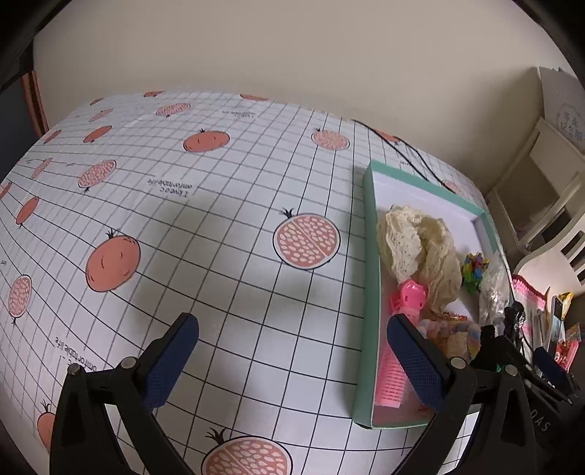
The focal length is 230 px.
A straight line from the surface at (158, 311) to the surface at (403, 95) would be 542 mm long.
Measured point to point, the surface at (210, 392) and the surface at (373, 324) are 133 mm apart.
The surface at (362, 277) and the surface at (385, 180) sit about 156 mm from each other.
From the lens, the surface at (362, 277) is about 205 mm away.
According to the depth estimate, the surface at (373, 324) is 158 mm from the camera.
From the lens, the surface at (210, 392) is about 131 mm away.
